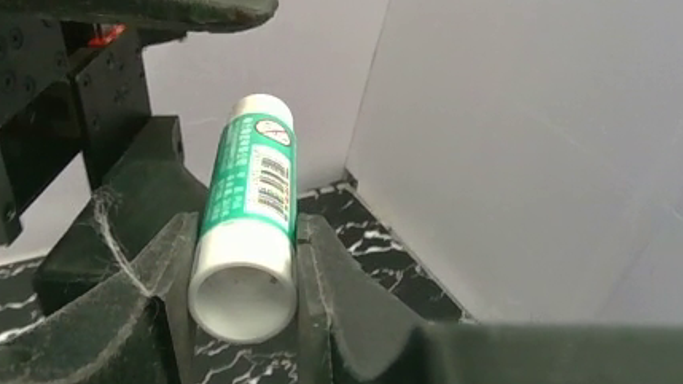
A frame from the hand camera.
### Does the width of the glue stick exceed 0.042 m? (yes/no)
No

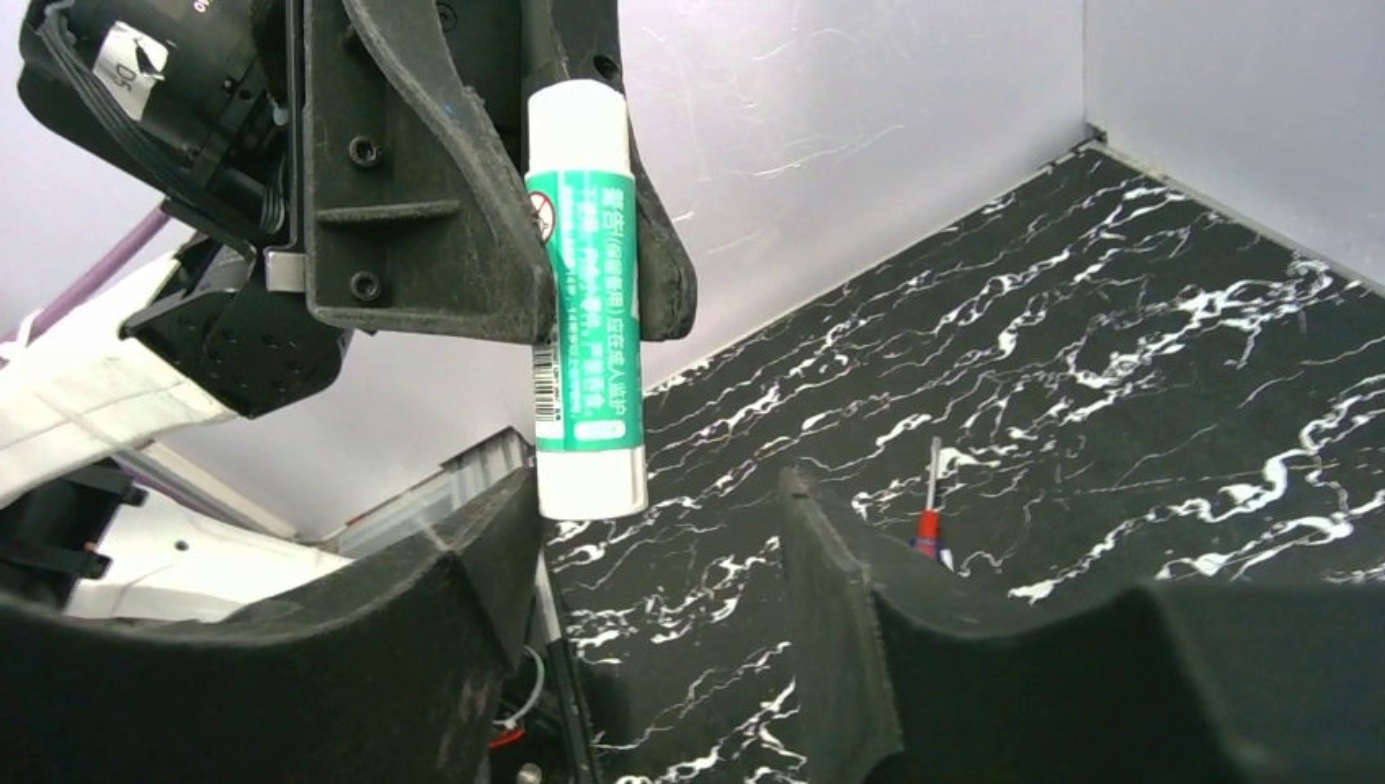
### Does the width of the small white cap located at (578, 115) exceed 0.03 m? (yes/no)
No

